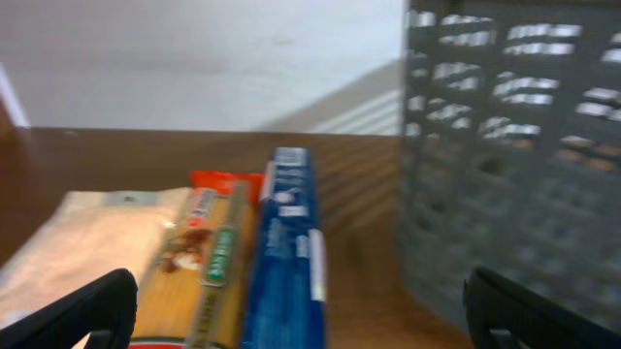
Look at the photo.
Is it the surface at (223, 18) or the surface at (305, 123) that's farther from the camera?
the surface at (305, 123)
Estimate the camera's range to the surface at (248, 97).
about 60 cm
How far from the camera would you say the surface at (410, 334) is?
about 27 cm
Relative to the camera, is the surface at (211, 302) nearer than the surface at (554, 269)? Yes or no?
no
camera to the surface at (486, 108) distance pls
about 18 cm
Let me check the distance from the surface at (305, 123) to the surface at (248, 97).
about 12 cm
